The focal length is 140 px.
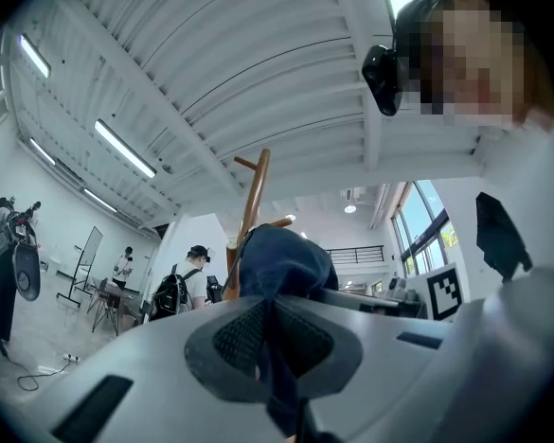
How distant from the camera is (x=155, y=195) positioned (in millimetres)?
2675

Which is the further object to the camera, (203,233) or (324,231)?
(324,231)

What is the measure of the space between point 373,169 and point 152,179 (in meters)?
3.93

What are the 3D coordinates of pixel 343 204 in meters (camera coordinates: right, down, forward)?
(3.250, -0.810, 6.694)

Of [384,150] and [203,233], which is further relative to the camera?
[203,233]

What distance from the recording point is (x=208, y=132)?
156.7cm

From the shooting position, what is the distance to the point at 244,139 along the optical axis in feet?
5.45

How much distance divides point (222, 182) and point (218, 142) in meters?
0.60

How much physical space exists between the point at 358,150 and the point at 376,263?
6.68m

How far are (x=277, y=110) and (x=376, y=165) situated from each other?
53.05 inches

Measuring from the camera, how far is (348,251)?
696.9 cm

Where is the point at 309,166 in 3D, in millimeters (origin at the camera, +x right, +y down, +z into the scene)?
(463, -789, 1950)

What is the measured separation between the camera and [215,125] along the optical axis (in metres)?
1.48

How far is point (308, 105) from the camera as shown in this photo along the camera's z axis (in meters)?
1.25

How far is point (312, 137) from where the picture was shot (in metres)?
1.57

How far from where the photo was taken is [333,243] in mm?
7250

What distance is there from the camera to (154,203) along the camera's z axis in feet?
10.30

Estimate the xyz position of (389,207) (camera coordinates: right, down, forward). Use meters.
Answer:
(4.945, -0.599, 5.423)

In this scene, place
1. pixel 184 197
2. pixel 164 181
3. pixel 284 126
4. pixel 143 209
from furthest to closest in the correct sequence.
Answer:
pixel 143 209 > pixel 184 197 > pixel 164 181 > pixel 284 126

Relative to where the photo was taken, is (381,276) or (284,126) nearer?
(284,126)

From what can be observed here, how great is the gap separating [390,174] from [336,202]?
5229mm

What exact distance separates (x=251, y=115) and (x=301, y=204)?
5940 mm

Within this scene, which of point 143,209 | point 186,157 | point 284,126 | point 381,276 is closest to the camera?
point 284,126
